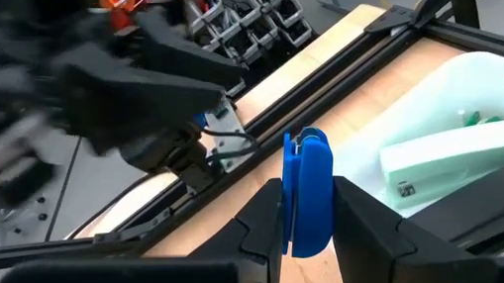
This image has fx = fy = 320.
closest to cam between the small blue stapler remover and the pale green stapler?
The small blue stapler remover is closer.
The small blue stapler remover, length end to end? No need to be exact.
Probably 4 centimeters.
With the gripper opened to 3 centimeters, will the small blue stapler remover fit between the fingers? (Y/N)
Y
